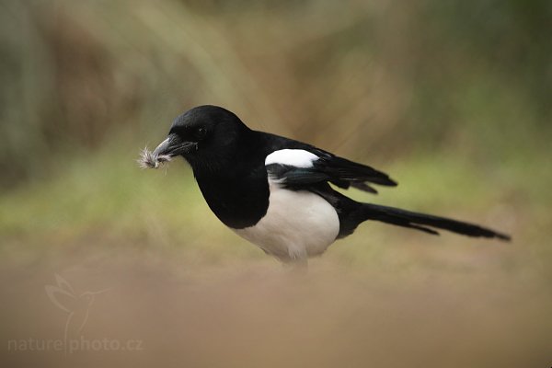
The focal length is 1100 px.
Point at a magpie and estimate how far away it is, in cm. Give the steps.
Location: (282, 185)
Edge pixels: (144, 152), (509, 237)
Apparent size = √((509 − 144)² + (237 − 152)²) = 375 px
True size ≈ 42.0 cm
Depth = focal length × true size ÷ apparent size = 1100 × 42.0 ÷ 375 = 123.2 cm
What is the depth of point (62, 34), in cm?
163.4
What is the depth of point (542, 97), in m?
1.523
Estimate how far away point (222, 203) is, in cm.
120.6
